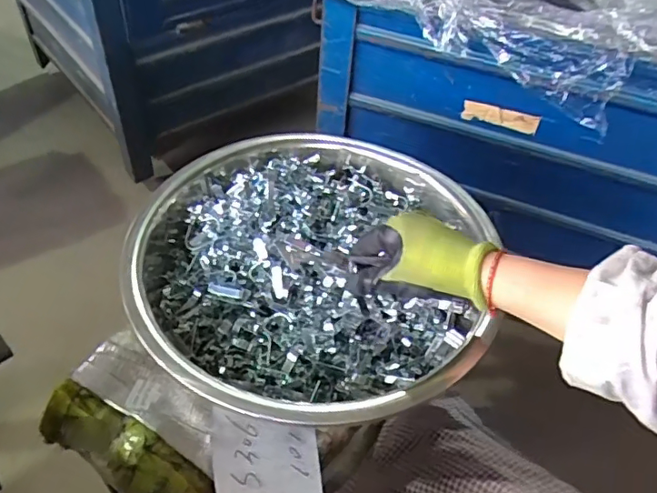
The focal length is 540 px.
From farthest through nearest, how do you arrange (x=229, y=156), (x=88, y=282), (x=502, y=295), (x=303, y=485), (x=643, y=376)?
1. (x=88, y=282)
2. (x=229, y=156)
3. (x=303, y=485)
4. (x=502, y=295)
5. (x=643, y=376)

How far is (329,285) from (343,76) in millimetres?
544

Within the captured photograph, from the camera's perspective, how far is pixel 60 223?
1574 mm

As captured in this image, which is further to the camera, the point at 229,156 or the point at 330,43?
the point at 330,43

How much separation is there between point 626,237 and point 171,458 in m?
0.897

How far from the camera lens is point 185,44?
4.683 feet

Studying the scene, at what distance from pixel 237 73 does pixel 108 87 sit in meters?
0.390

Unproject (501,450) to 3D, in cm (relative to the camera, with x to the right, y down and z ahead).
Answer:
(19.8, 23.5, 63.7)

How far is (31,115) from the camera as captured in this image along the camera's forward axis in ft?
6.337

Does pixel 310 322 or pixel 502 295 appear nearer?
pixel 502 295

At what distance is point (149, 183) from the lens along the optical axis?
1.671 metres

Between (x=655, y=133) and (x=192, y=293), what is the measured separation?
29.55 inches

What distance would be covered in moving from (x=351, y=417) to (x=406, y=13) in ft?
2.126

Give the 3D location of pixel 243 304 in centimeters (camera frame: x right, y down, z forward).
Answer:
(-8.8, 6.0, 55.9)

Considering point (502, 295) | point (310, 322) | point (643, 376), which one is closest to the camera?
point (643, 376)

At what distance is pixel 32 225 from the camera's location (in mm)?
1566

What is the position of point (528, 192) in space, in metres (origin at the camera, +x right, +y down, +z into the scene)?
(0.371, -0.101, 1.032)

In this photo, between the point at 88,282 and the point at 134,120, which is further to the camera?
the point at 134,120

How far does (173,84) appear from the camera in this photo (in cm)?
150.1

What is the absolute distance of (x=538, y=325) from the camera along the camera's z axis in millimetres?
447

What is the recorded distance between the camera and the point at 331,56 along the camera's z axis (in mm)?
987

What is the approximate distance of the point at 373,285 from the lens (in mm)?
484

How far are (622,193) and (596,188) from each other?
0.042 meters
